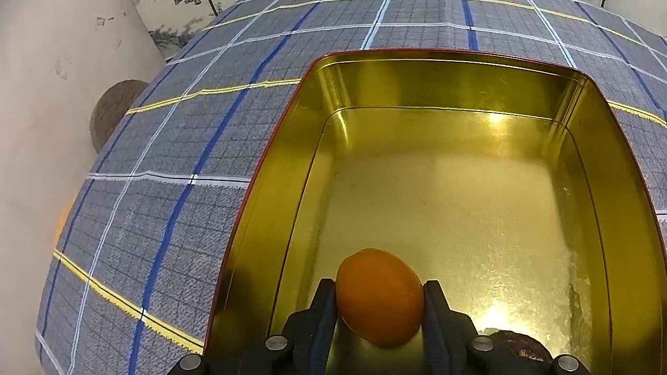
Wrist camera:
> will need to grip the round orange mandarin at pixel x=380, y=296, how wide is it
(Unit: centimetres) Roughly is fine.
Maybe 3 centimetres.
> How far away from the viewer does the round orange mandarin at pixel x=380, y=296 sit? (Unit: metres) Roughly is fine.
Looks like 0.10 metres.
